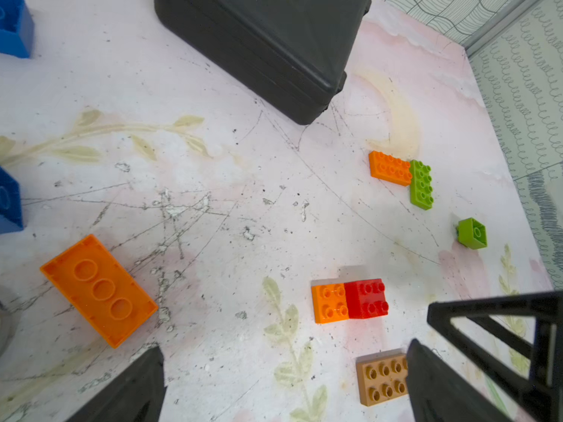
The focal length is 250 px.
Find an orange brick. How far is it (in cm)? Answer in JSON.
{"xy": [85, 272], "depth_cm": 15.9}
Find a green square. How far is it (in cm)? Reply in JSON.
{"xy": [470, 230], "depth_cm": 35.3}
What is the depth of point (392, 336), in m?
0.268
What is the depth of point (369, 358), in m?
0.248
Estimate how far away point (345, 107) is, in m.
0.343
